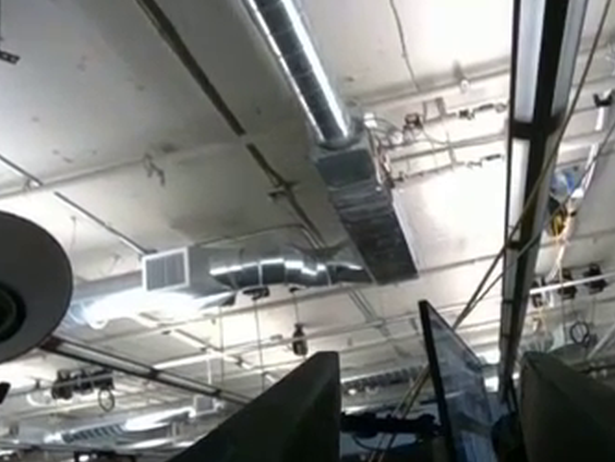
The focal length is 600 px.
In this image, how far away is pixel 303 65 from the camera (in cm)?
214.5

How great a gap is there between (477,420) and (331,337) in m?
4.028

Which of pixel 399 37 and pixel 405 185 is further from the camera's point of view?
pixel 405 185

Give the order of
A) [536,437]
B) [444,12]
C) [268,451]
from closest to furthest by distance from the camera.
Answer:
1. [268,451]
2. [536,437]
3. [444,12]

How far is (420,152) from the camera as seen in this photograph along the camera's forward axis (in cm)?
307.1

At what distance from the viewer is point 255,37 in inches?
97.59

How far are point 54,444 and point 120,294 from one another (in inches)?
80.01

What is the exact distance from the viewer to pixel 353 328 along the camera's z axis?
5098 millimetres

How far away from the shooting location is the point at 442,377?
1.073 m

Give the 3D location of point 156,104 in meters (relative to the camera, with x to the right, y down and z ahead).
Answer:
(-0.655, -0.552, 2.770)

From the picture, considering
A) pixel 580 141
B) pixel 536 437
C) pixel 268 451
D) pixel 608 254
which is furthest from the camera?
pixel 608 254

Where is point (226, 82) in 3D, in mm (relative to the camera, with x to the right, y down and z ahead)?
(-339, -637, 2686)

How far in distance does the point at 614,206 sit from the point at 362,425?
10.587ft

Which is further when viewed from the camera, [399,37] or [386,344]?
[386,344]

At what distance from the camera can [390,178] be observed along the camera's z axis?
3.203m

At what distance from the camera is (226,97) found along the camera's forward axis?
2.767m

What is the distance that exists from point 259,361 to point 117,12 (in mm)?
3506

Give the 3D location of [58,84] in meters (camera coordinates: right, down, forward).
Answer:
(-1.009, -0.596, 2.621)

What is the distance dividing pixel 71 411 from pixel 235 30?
400.7cm

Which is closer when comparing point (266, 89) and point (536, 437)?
point (536, 437)

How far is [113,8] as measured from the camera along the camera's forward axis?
231.5 cm

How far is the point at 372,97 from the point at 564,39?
124.9 centimetres

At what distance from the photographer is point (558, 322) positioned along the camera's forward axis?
4748mm
